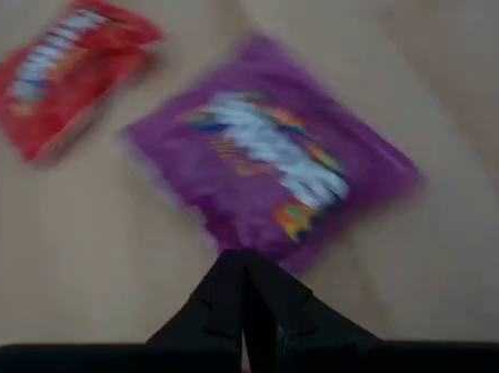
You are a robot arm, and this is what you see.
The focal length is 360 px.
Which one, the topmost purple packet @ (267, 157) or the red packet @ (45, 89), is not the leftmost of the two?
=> the topmost purple packet
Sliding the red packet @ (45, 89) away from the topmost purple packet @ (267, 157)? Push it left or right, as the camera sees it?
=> left
